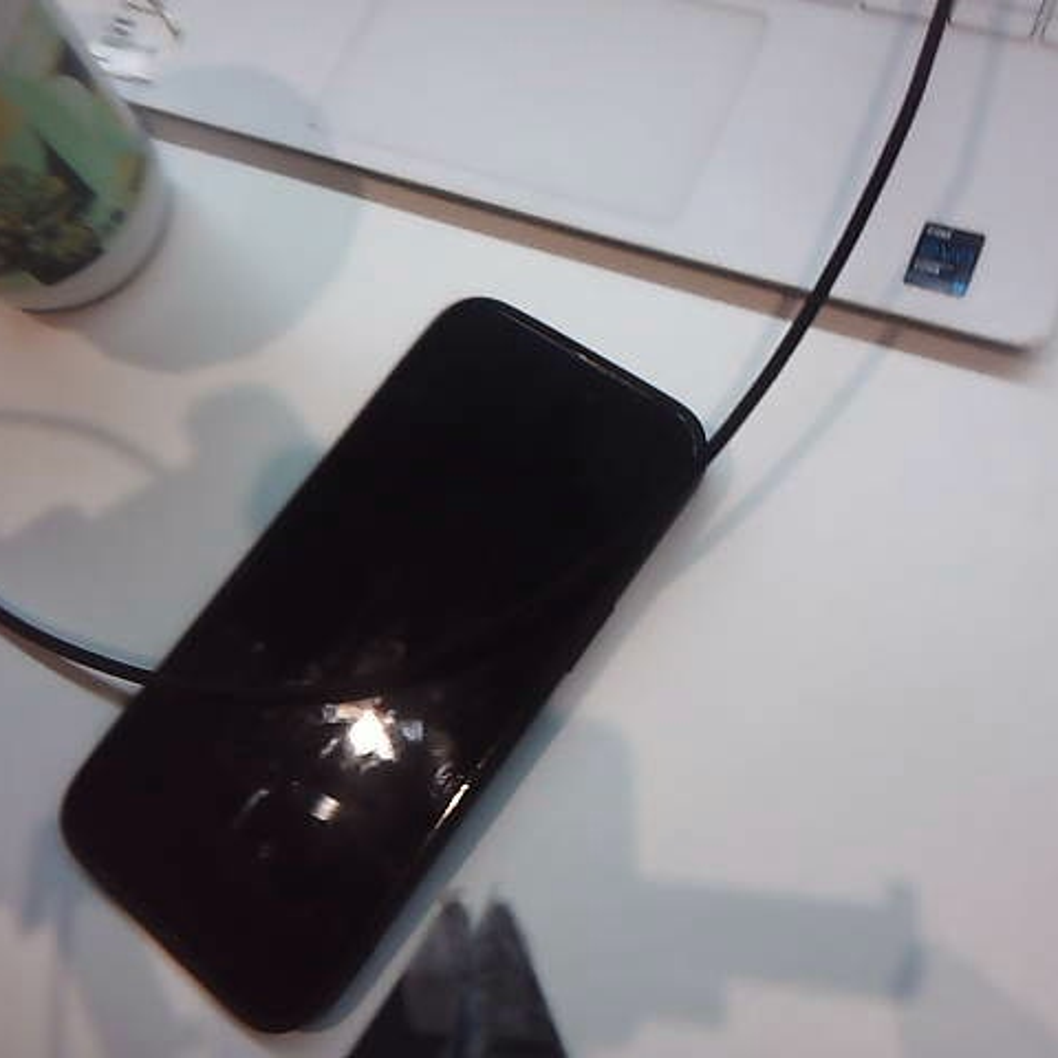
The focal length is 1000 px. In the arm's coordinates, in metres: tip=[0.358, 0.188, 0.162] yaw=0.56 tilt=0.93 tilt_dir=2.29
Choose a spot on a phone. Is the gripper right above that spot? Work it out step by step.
Phone: at (446, 563)
Where the gripper would land: (648, 914)
Error right in the image ≈ -0.044 m
Error up in the image ≈ 0.075 m
Image right, in the arm's axes = (cos(yaw), sin(yaw)) = (cos(0.56), sin(0.56)) = (0.847, 0.531)
Image up, in the arm's axes = (-sin(yaw), cos(yaw)) = (-0.531, 0.847)
Move = error right × image right + error up × image up = -0.044 × (0.847, 0.531) + 0.075 × (-0.531, 0.847) = (-0.077, 0.040) m
New position = tip + move = (0.358, 0.188) + (-0.077, 0.040) = (0.281, 0.228) m
Length of the move = √((-0.077)² + 0.040²) = 0.087 m
Lined up (within 0.02 m)? 0.087 ≥ 0.02, so no
